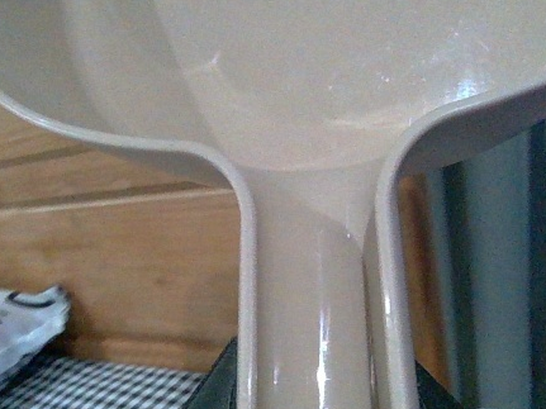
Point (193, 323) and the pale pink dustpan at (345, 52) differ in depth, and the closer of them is the pale pink dustpan at (345, 52).
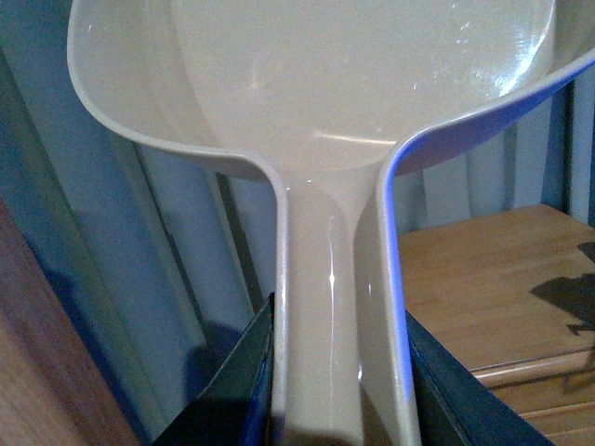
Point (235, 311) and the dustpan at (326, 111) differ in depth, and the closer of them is the dustpan at (326, 111).
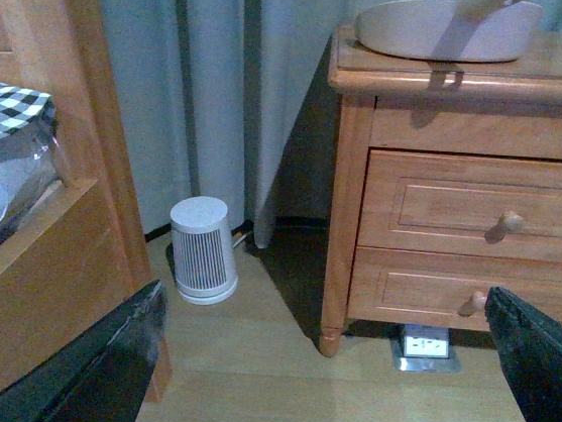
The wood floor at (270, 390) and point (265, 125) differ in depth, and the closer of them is the wood floor at (270, 390).
